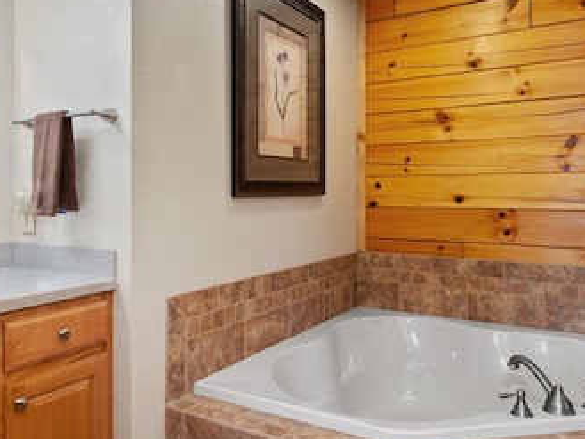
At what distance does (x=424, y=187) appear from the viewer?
298 cm

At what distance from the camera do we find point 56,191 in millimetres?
1663

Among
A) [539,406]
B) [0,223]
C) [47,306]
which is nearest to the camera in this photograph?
[47,306]

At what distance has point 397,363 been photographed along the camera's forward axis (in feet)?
9.27

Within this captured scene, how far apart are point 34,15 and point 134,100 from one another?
2.04 feet

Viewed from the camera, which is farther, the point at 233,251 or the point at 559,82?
the point at 559,82

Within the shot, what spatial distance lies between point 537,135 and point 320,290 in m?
1.31

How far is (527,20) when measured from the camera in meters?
2.67

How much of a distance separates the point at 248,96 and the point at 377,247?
1350 millimetres

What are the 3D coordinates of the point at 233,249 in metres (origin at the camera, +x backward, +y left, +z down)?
(-2.17, 0.24, 0.12)

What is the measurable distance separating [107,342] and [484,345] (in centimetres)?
181

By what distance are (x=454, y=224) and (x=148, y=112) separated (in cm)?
182

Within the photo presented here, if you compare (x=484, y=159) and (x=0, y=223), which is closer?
(x=0, y=223)

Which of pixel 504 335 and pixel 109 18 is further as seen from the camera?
pixel 504 335

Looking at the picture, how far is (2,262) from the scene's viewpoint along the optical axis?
6.34 feet

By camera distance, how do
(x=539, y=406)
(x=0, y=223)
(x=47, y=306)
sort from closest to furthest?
(x=47, y=306) < (x=0, y=223) < (x=539, y=406)

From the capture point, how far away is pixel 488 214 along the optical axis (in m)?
2.83

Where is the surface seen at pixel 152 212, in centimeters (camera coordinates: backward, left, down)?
(-177, 47, -3)

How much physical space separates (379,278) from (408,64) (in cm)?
121

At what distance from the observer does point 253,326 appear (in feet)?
7.43

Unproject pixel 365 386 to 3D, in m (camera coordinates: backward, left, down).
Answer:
(-2.68, -0.34, 0.80)

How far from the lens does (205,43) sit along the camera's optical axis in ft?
6.46

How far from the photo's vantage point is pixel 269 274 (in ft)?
7.82
